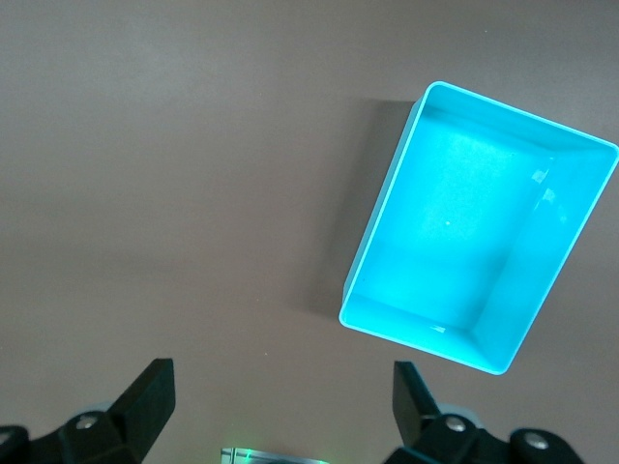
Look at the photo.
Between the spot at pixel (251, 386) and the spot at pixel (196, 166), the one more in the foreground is the spot at pixel (196, 166).
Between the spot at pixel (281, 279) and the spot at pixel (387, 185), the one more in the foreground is the spot at pixel (387, 185).
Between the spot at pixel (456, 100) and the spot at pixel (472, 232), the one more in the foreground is the spot at pixel (456, 100).
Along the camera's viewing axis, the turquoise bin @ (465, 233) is fifty-six centimetres out.
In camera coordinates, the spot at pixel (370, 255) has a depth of fifty-eight centimetres.
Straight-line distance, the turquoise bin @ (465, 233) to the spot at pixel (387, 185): seventeen centimetres.
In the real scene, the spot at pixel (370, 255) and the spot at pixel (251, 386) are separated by thirty-one centimetres, point to point.
